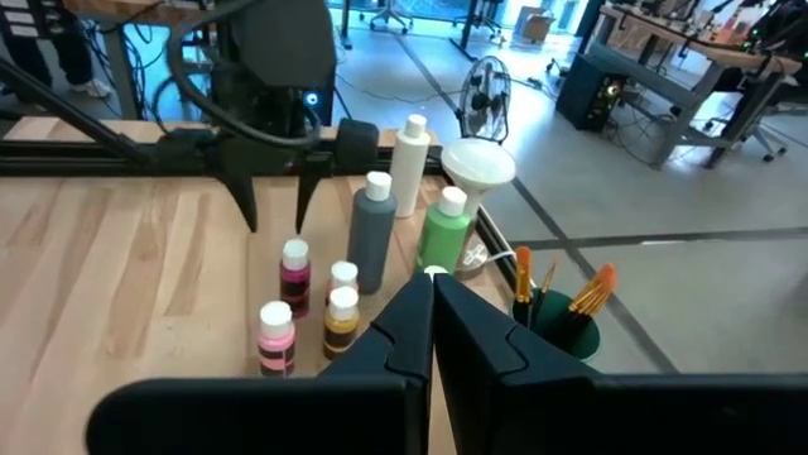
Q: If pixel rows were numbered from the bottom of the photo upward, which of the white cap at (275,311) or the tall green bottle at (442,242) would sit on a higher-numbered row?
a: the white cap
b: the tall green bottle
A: b: the tall green bottle
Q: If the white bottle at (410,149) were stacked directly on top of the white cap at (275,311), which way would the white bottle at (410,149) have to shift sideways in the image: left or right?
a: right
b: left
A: b: left
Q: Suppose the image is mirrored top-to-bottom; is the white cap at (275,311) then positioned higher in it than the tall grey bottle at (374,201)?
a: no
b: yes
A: b: yes
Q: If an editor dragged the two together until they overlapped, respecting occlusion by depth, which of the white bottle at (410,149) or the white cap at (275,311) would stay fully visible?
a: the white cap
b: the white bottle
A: a: the white cap
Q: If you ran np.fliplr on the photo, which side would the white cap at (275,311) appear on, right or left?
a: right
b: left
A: a: right
